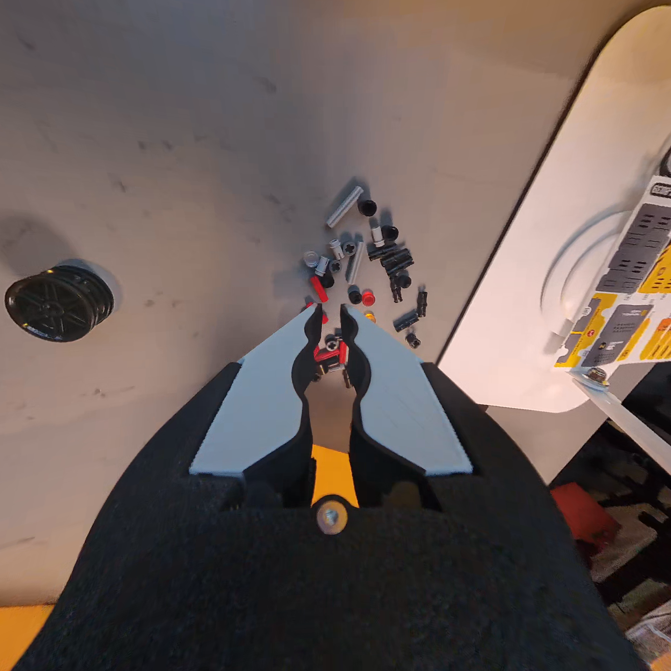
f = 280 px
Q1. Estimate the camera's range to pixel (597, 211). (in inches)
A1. It's roughly 6.5 inches from the lens.

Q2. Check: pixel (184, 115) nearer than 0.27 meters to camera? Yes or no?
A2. yes

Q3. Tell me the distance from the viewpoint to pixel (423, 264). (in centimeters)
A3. About 16.6 centimeters.

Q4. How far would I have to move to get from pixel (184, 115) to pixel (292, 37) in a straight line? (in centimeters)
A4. roughly 5.3 centimeters

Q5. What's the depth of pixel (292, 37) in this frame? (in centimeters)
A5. I'd say 11.1 centimeters.

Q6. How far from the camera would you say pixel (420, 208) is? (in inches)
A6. Approximately 5.9 inches.

